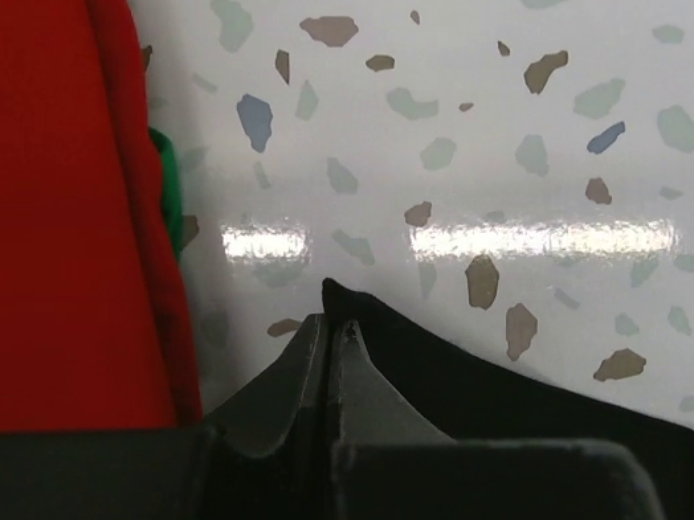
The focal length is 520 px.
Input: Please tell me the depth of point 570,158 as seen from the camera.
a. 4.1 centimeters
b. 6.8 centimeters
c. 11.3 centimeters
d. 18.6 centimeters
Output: d
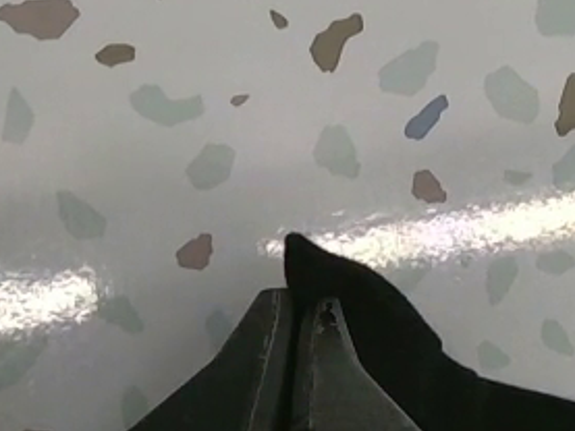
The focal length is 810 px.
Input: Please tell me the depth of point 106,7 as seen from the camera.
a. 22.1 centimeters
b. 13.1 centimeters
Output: a
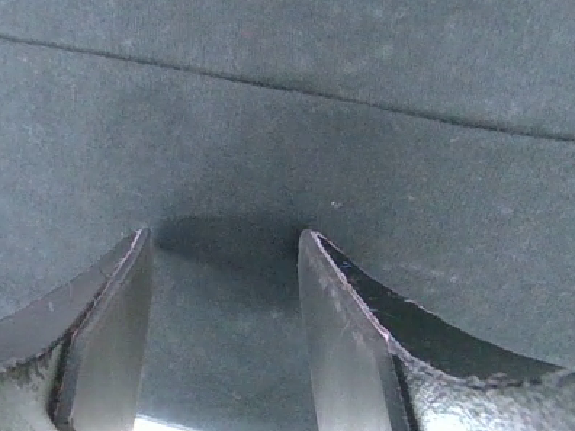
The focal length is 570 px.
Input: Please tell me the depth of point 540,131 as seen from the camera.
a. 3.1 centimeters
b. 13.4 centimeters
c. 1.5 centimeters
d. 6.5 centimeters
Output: b
